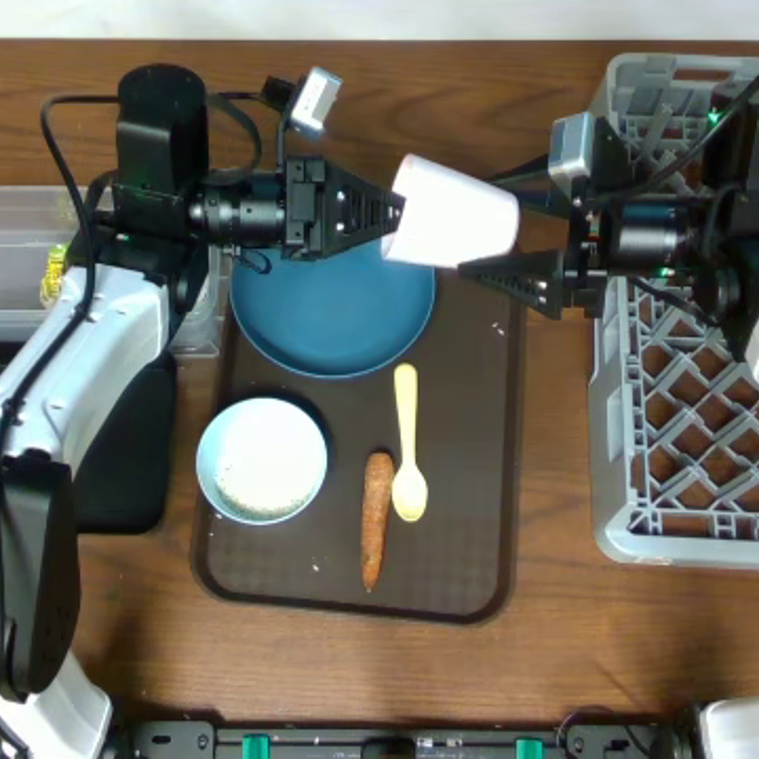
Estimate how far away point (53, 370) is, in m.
0.52
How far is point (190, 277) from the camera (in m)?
0.64
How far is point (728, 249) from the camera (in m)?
0.58
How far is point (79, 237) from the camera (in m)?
0.65
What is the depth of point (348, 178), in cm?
68.8
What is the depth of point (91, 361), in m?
0.54
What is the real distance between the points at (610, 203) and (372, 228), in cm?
16.7
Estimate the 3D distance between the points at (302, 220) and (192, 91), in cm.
12.5
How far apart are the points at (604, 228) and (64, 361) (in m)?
0.36
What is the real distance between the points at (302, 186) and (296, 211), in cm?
4.1
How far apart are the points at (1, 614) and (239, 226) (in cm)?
32.5
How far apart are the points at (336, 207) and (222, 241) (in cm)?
8.5
